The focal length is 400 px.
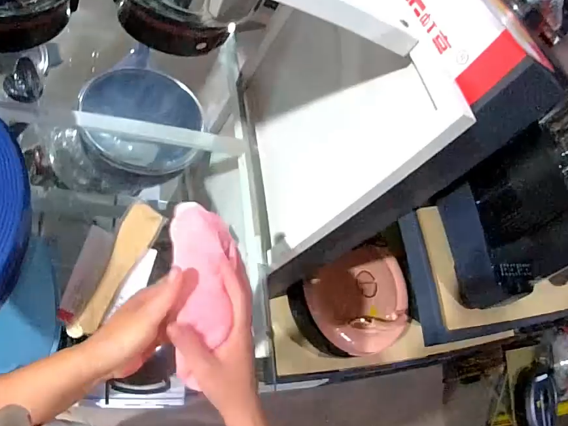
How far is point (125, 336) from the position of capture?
1.019 feet

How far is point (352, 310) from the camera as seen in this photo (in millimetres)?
916

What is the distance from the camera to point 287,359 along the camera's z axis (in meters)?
0.947

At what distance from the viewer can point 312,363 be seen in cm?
97.7

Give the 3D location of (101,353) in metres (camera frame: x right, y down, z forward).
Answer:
(-0.153, 0.121, 0.304)

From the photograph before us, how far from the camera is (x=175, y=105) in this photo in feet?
3.236

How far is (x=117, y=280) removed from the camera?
0.488m

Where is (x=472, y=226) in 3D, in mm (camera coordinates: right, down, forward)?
(283, 17, 554)

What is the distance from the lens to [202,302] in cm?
33.9

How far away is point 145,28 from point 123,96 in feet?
0.864

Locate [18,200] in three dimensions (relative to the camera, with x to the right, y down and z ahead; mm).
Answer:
(-295, -16, 381)

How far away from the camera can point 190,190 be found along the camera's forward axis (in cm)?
108.7

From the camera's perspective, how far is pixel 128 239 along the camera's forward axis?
1.716 ft

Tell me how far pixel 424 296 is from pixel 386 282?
0.455 metres
